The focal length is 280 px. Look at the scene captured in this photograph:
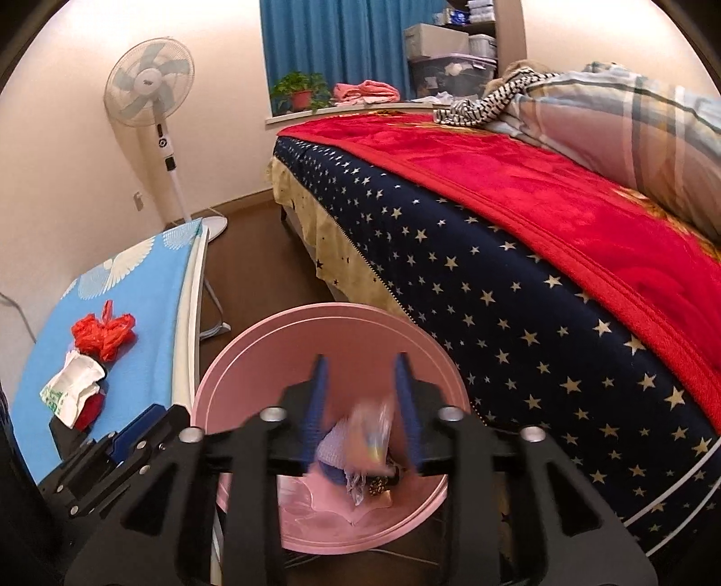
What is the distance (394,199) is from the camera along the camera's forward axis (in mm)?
254

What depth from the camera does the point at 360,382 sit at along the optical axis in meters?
0.352

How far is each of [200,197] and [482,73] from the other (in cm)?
223.9

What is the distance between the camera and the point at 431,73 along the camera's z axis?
166.7 cm

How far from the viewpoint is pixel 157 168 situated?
3.616 ft

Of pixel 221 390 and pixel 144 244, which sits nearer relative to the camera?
pixel 221 390

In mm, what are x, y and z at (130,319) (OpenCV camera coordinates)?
(-294, 29, 263)

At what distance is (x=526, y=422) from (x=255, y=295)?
87.8cm

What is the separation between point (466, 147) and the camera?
0.300 metres

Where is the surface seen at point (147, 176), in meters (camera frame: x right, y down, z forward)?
(-1.185, -0.668, 1.093)

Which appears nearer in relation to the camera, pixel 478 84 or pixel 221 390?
pixel 221 390

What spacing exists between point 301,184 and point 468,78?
196.4 centimetres

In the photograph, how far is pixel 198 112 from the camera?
3.406 feet

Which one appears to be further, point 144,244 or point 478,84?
point 478,84

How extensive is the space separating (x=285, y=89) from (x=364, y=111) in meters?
0.520

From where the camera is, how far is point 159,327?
28.7 cm

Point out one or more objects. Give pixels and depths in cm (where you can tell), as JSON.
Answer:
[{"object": "standing fan", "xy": [153, 90]}, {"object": "clear bag", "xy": [369, 428]}, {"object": "bin", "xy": [315, 312], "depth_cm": 30.9}]

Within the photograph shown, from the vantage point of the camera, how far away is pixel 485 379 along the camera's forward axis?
19.1cm
